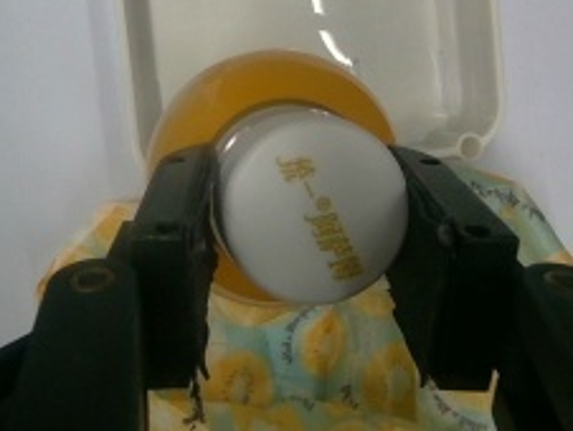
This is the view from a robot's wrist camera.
> Tell me the width of the white cap at 313,196 in the real world. (Unit: mm) Just the number.
31
> Roughly how far is the cloth at 320,401 from the white cap at 313,196 in the actual scene in mm? Just the number.
262
> Need depth of the cloth at 320,401 from the camera. (Unit: mm) Just the number.
315
